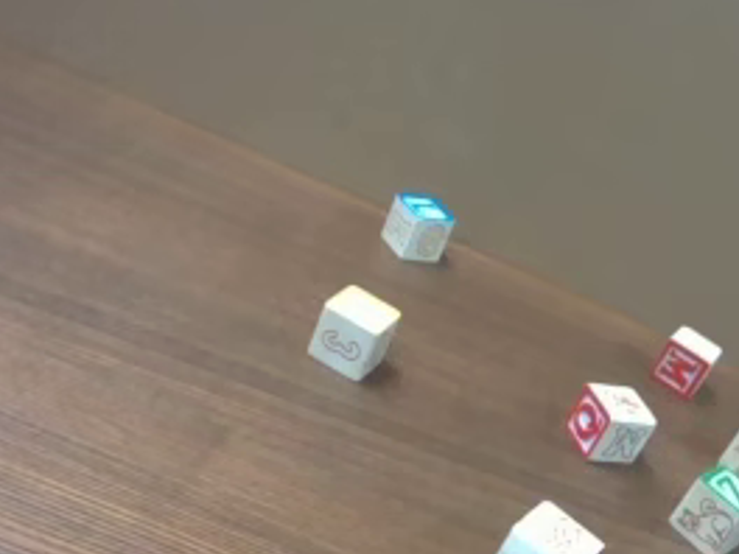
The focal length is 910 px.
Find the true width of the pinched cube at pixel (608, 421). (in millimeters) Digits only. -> 40
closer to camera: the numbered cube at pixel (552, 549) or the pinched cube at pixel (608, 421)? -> numbered cube
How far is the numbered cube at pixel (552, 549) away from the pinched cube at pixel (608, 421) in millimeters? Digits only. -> 118
